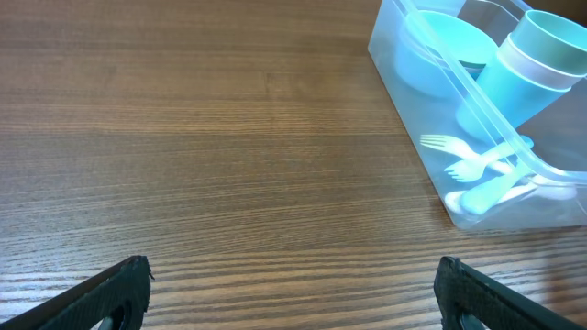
Moving straight along its axis, the tool tip reaches the level of the green cup after 20.2 centimetres.
To line the gripper up with the green cup, it needs to move 21.6 centimetres right.
In image space, the end effector points at the green cup after moving up.
